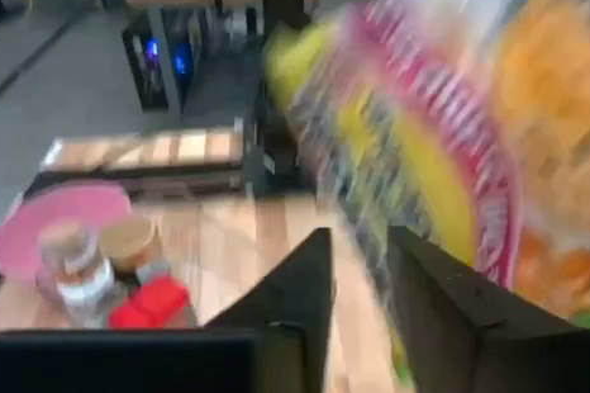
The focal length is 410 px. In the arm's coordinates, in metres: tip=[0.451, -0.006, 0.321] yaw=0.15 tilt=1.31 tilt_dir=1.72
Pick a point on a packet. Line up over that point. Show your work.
Packet: pixel (491, 132)
Going straight down, the gripper lands: below the image
Offset right in the image ≈ 0.029 m
Offset up in the image ≈ 0.006 m
Image right, in the arm's axes = (cos(yaw), sin(yaw)) = (cos(0.15), sin(0.15)) = (0.989, 0.149)
Image up, in the arm's axes = (-sin(yaw), cos(yaw)) = (-0.149, 0.989)
Move = offset right * image right + offset up * image up = 0.029 * (0.989, 0.149) + 0.006 * (-0.149, 0.989) = (0.028, 0.010) m
Goal = tip + move = (0.451, -0.006) + (0.028, 0.010) = (0.479, 0.004) m
Length of the move = sqrt(0.028^2 + 0.010^2) = 0.030 m
Lined up to begin with (within 0.02 m)? 0.030 >= 0.02, so no
